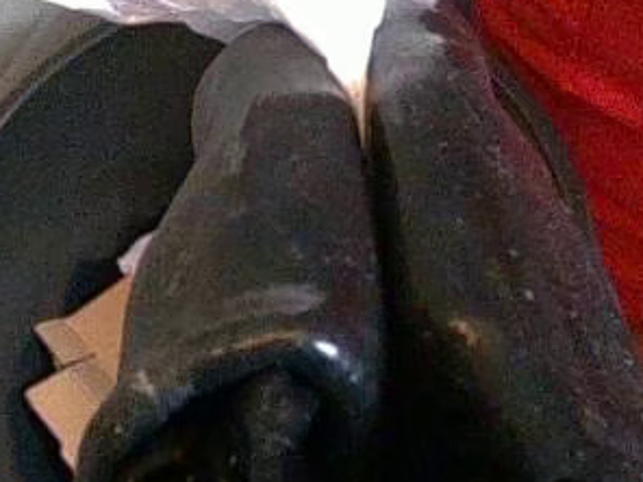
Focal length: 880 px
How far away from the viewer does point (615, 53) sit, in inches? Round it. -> Approximately 13in.
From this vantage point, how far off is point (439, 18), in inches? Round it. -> Its depth is about 3in.
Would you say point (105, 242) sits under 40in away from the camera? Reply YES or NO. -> YES
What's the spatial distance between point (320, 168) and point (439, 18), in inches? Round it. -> About 1in apart.
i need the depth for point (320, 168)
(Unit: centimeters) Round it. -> It's 6cm away.
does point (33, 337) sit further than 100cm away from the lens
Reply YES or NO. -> NO
